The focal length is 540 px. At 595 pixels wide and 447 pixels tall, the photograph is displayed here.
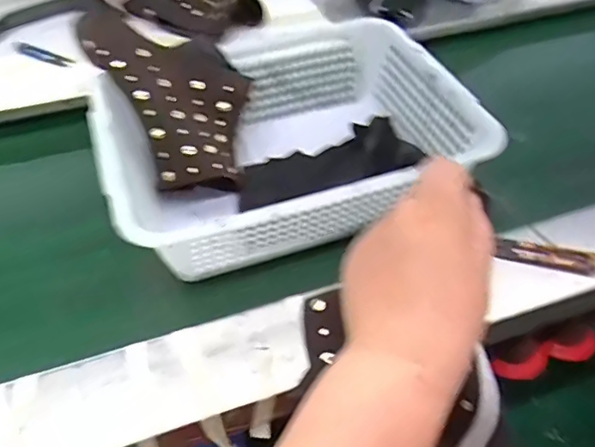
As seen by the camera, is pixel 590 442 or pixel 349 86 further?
pixel 590 442

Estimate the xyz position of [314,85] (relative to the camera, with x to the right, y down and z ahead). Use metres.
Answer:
(0.023, -0.186, 0.723)

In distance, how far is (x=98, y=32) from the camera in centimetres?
61.4

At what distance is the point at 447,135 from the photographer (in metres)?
0.61

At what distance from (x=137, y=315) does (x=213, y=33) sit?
466 millimetres

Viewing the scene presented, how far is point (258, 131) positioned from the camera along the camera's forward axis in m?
0.70

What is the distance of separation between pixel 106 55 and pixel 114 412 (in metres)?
0.39

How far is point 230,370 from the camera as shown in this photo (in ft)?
1.51

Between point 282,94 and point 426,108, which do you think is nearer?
point 426,108

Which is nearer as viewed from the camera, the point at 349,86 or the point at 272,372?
the point at 272,372

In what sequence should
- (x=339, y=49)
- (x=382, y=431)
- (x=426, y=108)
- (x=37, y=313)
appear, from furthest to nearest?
(x=339, y=49)
(x=426, y=108)
(x=37, y=313)
(x=382, y=431)

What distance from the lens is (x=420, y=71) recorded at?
0.64 m

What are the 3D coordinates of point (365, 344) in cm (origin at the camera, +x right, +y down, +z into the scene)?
(3.2, 5.7, 25.3)

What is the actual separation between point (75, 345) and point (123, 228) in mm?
167

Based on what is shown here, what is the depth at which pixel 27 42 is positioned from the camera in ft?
2.65

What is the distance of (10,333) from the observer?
0.56m

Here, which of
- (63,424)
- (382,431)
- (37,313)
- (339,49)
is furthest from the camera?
(339,49)

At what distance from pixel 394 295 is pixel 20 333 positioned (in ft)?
1.50

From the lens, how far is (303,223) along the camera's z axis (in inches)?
20.72

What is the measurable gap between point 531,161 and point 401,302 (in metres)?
1.16

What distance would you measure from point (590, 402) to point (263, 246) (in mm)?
890

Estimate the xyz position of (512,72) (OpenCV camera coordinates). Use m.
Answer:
(0.413, -0.290, 1.033)

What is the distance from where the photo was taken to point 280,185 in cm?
64.1
